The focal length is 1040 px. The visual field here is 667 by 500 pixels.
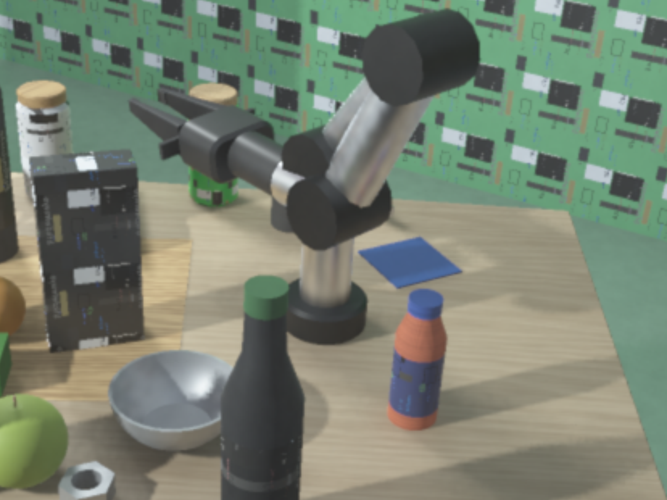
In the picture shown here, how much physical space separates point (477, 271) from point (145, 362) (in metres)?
0.426

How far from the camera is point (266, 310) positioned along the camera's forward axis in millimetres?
684

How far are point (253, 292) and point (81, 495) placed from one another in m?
0.250

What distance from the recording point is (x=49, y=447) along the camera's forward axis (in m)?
0.813

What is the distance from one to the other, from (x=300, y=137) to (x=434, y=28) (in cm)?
17.6

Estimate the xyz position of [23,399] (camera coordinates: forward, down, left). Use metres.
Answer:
(0.829, 0.119, 0.248)

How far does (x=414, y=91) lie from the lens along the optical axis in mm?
829

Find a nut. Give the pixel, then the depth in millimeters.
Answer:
[82,497], 805 millimeters

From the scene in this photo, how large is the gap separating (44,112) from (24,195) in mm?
128

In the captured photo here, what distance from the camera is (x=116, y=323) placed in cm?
100.5

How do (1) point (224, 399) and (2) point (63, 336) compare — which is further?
(2) point (63, 336)

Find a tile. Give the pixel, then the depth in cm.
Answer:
(410,262), 118.8 cm

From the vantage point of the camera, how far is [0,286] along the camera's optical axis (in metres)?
0.989

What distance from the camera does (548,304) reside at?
113.1 centimetres

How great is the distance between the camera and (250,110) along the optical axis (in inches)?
44.17

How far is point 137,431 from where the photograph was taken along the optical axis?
84.9 centimetres

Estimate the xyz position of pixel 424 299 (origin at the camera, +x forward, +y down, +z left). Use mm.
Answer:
(885, 42, -78)

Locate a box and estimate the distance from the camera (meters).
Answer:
(89, 247), 0.955 meters
